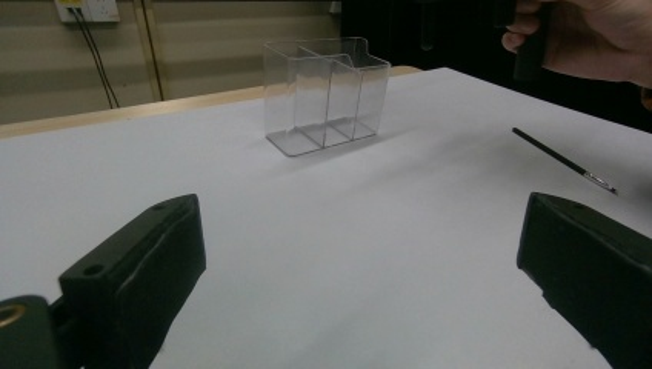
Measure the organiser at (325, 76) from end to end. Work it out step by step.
Real span ≈ 13.2 cm
Edges: (265, 100), (384, 93)
Span in pixels = √((384 - 265)² + (100 - 93)²) = 119 px
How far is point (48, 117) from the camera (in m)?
1.185
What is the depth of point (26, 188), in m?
0.270
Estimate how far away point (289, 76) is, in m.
0.300
